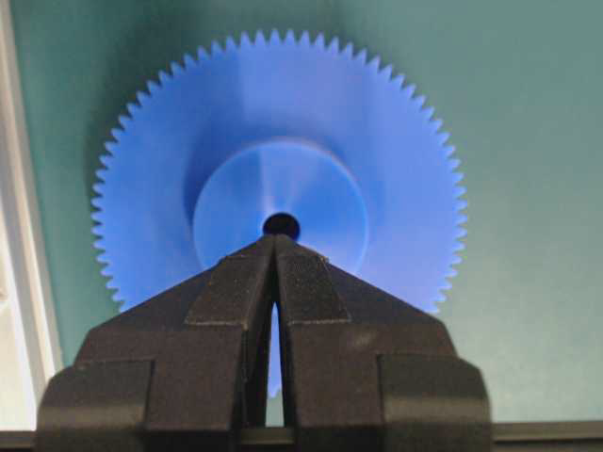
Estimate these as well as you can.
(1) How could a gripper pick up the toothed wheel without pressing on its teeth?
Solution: It could close its fingers around the raised round hub in the middle.
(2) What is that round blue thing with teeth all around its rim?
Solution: It's a blue gear with a raised round hub and a hole in the middle.
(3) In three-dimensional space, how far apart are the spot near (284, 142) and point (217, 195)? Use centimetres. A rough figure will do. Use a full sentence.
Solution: The distance from the spot near (284, 142) to point (217, 195) is 3 cm.
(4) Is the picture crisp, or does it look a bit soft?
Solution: It looks a bit soft, with slightly blurred edges and fine details.
